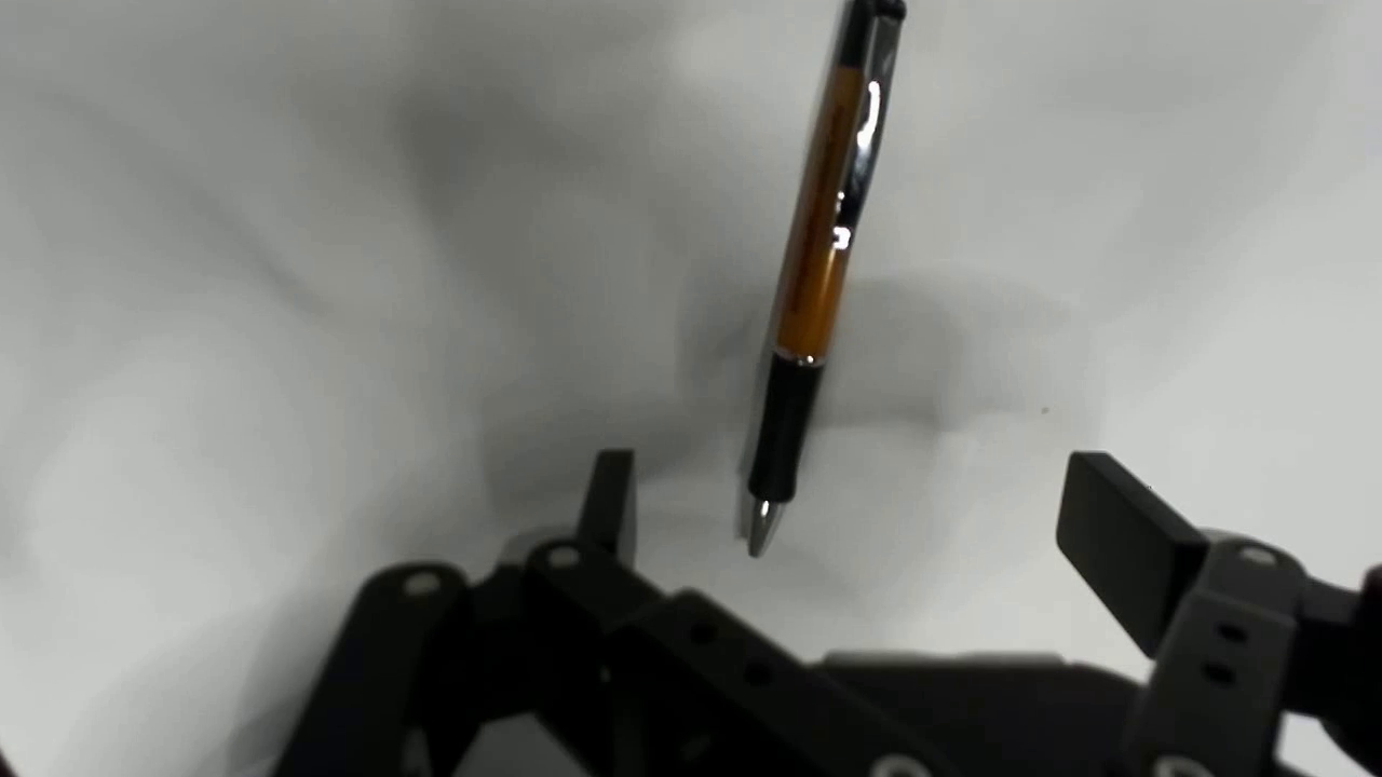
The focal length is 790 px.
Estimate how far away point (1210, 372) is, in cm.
20.6
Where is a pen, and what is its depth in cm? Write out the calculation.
Pixel: (842, 158)
Endpoints: (784, 267), (842, 281)
Size in the image = sqrt((842 - 784)^2 + (281 - 267)^2) = 60 px
Real size ≈ 1.3 cm
Depth = focal length * real size / size in the image = 790 * 1.3 / 60 = 17.1 cm
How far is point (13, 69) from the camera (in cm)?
14.6
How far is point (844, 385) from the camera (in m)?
0.195
